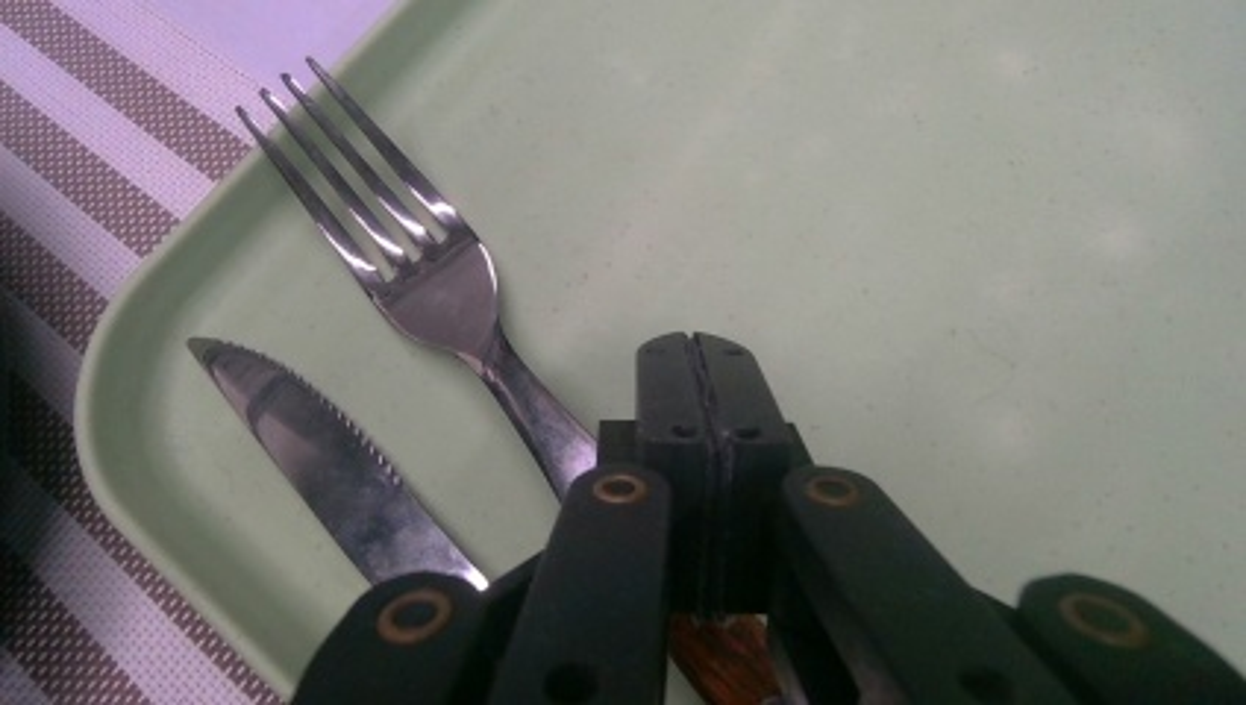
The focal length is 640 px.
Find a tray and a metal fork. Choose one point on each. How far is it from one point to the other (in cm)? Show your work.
Tray: at (894, 189), depth ≈ 12.8 cm
Metal fork: at (430, 289), depth ≈ 12.7 cm
Difference in the image plane ≈ 9.5 cm
Depth difference = 12.8 - 12.7 = 0.1 cm
Distance = √(difference in the image plane² + depth difference²) = √(9.5² + 0.1²) = 9.5 cm
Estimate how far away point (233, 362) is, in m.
0.126
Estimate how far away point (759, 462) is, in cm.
7.5
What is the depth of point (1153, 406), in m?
0.113
